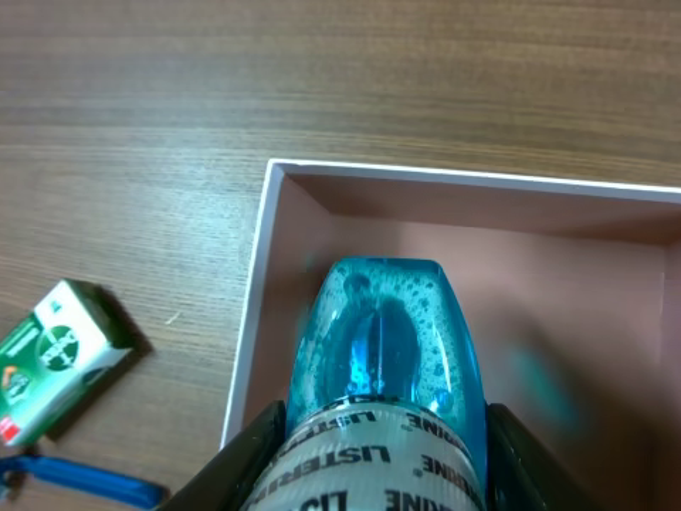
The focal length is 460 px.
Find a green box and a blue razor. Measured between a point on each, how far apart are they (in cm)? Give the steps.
Green box: pixel (67, 342), depth ≈ 26.3 cm
Blue razor: pixel (67, 474), depth ≈ 27.1 cm
Difference in the image plane ≈ 8.0 cm
Depth difference = 27.1 − 26.3 = 0.8 cm
Total distance = √(difference in the image plane² + depth difference²) = √(8.0² + 0.8²) = 8.0 cm
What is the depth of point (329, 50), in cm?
30.0
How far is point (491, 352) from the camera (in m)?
0.253
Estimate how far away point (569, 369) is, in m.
0.245
